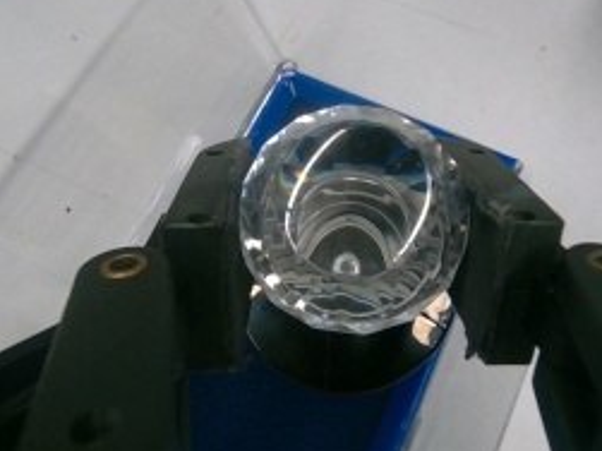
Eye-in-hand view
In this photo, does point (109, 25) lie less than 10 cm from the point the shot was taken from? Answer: no
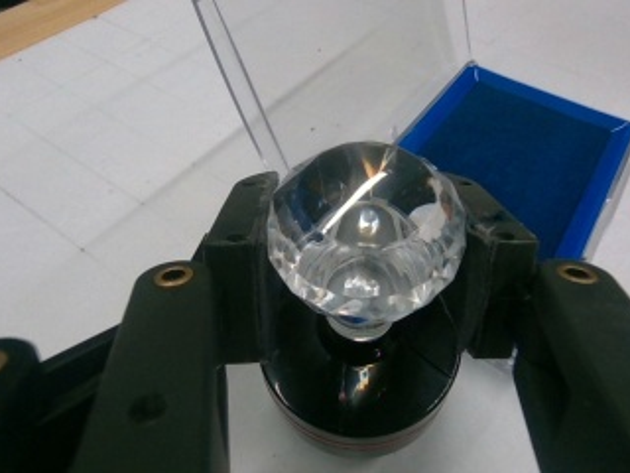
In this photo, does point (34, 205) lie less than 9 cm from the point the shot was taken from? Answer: no
